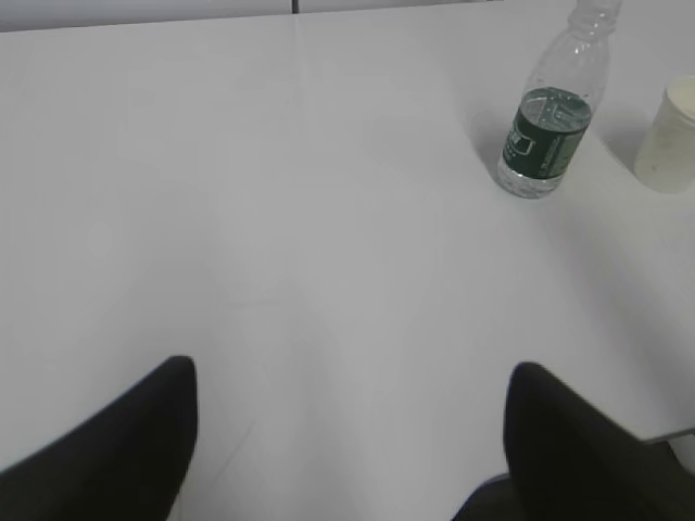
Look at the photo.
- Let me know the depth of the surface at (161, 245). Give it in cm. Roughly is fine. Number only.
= 42
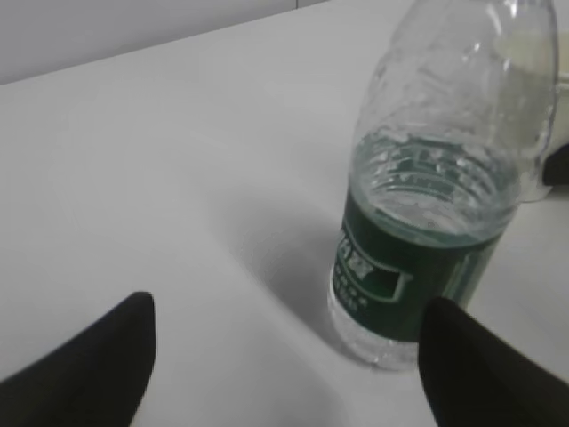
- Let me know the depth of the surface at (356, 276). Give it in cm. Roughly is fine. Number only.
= 14
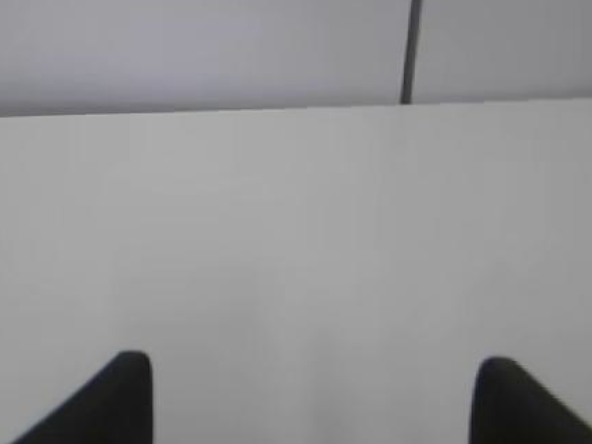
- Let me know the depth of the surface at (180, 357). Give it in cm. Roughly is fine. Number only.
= 33
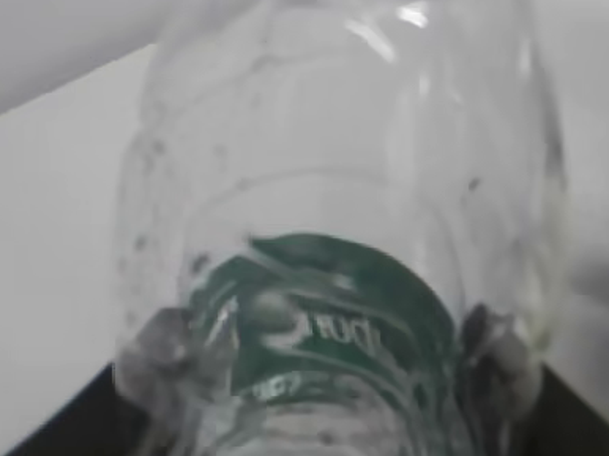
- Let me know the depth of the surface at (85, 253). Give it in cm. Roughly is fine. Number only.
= 32
